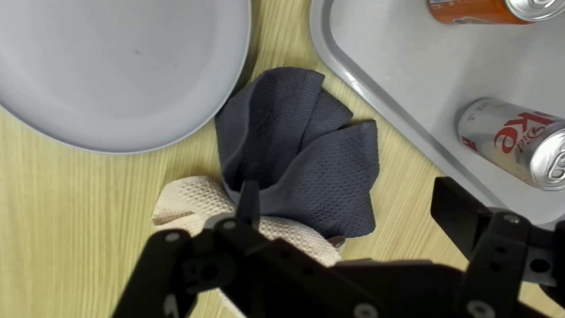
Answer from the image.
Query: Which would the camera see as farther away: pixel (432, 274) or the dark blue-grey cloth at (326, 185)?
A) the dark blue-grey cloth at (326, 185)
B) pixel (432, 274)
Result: A) the dark blue-grey cloth at (326, 185)
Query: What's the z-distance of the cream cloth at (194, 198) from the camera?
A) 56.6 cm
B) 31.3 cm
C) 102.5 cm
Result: B) 31.3 cm
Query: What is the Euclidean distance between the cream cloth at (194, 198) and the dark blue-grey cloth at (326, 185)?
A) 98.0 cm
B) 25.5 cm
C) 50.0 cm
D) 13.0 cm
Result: D) 13.0 cm
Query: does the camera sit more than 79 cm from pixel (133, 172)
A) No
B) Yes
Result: A) No
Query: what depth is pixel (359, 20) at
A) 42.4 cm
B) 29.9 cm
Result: B) 29.9 cm
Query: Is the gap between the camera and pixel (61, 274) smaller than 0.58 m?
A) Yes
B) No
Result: A) Yes
